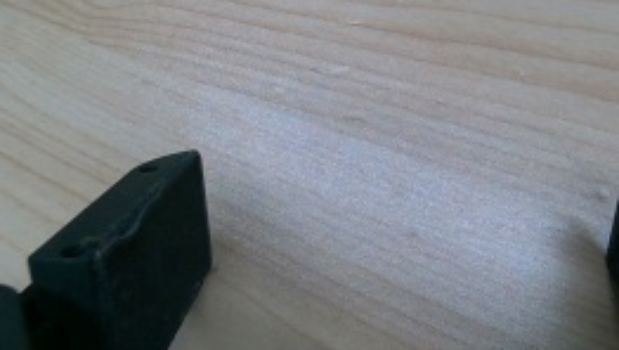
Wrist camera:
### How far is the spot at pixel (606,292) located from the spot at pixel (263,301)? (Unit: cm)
Approx. 6.6 centimeters.

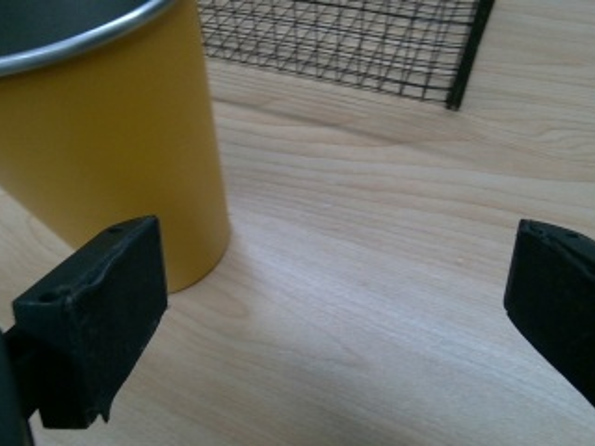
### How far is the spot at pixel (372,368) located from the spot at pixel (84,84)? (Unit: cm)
Approx. 12.5 centimeters.

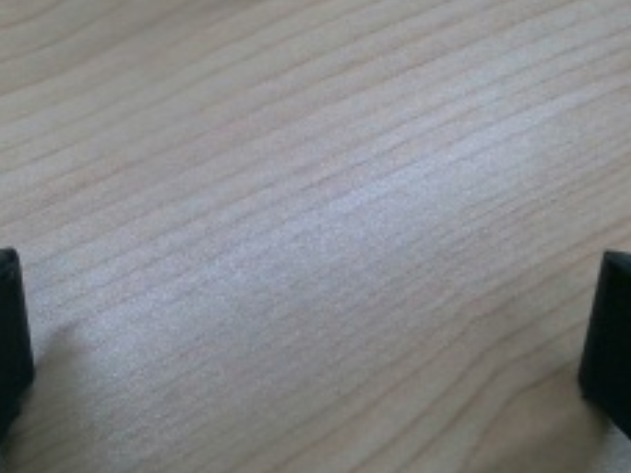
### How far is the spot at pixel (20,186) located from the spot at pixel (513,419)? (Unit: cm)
Approx. 9.5 centimeters.

